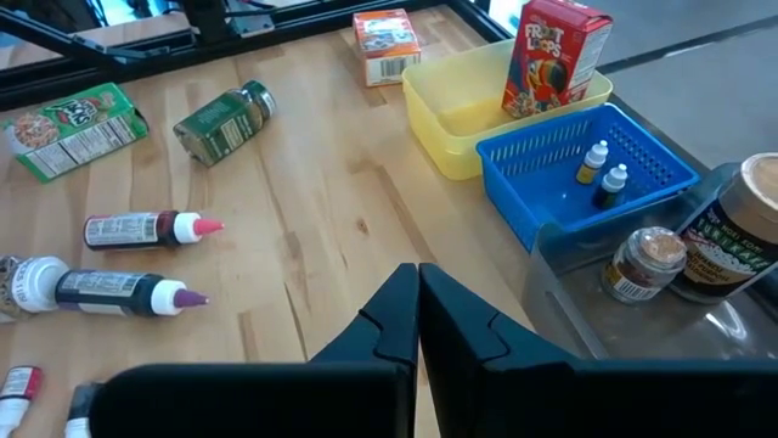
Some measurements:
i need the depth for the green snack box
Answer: 42.9 cm
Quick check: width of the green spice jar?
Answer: 5.5 cm
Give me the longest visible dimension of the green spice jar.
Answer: 11.2 cm
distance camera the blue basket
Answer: 39.4 cm
